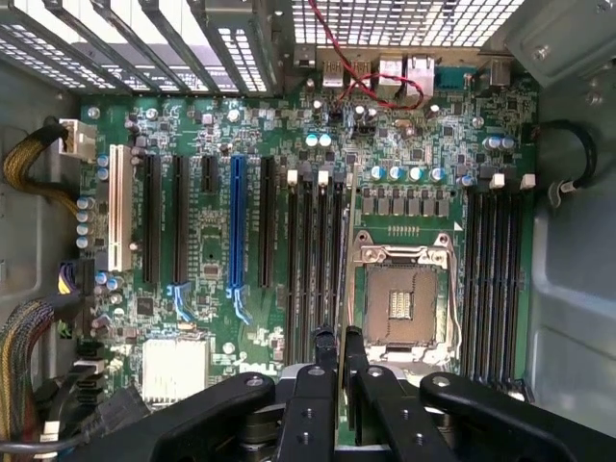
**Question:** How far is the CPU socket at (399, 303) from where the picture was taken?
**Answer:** Roughly 26.6 cm.

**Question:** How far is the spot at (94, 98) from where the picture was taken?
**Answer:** Roughly 26.7 cm.

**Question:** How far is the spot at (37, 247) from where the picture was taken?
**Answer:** Roughly 24.1 cm.

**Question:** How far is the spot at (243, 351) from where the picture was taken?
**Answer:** Roughly 27.1 cm.

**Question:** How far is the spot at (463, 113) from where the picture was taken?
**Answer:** Roughly 26.3 cm.

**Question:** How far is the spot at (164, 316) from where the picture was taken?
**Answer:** Roughly 27.2 cm.

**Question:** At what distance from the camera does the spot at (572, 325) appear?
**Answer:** 22.3 cm.

